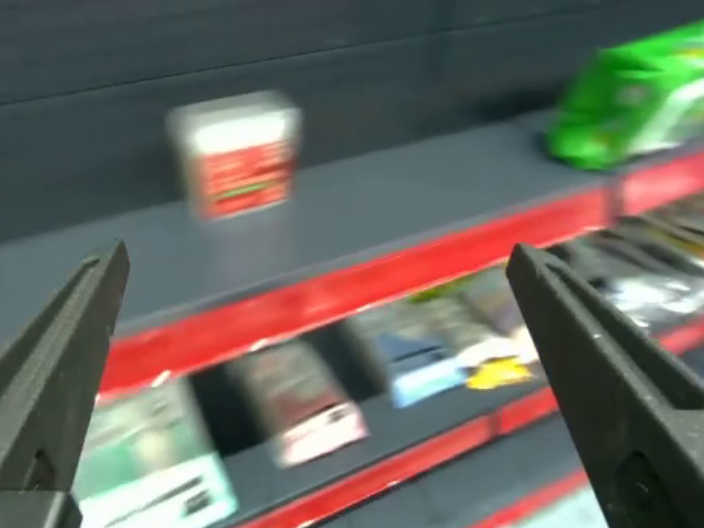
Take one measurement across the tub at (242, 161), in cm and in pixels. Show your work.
True size ~ 9.7 cm
Edges: (230, 98), (252, 209)
Size in pixels = sqrt((252 - 230)**2 + (209 - 98)**2) = 113 px
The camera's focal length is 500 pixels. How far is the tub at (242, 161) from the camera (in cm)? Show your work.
Distance = focal length * true size / size in pixels = 500 * 9.7 / 113 = 42.9 cm
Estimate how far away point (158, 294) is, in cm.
38.5
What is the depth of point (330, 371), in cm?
82.8
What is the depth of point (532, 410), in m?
0.81
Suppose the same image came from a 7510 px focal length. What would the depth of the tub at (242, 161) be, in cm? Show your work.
Distance = focal length * true size / size in pixels = 7510 * 9.7 / 113 = 644.7 cm
